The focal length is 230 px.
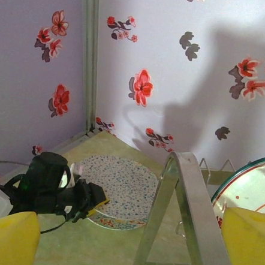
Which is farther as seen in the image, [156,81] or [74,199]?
[156,81]

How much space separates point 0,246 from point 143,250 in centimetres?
39.3

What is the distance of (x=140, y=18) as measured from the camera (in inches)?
23.96

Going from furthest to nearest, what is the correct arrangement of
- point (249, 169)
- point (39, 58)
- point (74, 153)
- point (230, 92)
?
point (74, 153), point (39, 58), point (230, 92), point (249, 169)

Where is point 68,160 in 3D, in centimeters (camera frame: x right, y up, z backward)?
(-20.9, -9.1, -76.0)

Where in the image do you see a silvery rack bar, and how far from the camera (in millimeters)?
[190, 213], 184 millimeters

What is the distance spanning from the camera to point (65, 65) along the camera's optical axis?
72.0 centimetres

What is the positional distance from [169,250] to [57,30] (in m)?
0.652

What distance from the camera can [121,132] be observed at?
0.854 metres

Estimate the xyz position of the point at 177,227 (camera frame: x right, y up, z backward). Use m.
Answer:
(0.118, -0.247, -0.612)

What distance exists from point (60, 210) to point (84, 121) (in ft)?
1.568

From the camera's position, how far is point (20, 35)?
1.875 feet

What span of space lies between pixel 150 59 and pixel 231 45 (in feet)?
0.710

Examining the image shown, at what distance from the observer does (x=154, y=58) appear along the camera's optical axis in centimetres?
63.2

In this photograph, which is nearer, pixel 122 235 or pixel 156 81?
pixel 122 235

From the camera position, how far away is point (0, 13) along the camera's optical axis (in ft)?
1.691

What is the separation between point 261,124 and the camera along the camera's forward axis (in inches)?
20.96

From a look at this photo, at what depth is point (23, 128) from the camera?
2.327 ft
